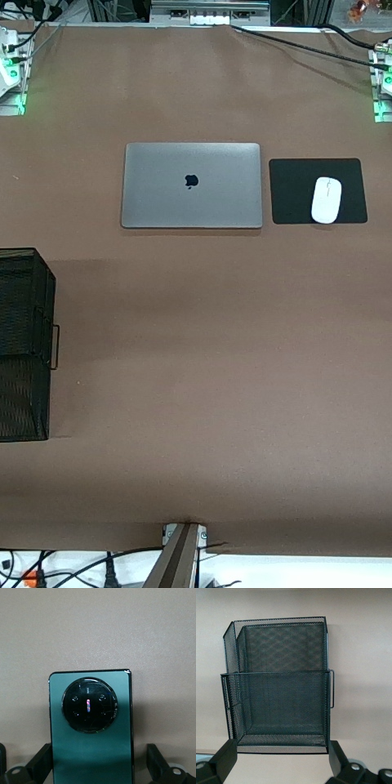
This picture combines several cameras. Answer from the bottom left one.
fingertip-to-green phone at x=91, y=727 lateral offset	0.5cm left
fingers-to-green phone at x=91, y=727 vertical offset, gripper frame	3.3cm up
the green phone at x=91, y=727 range from camera	12.9cm
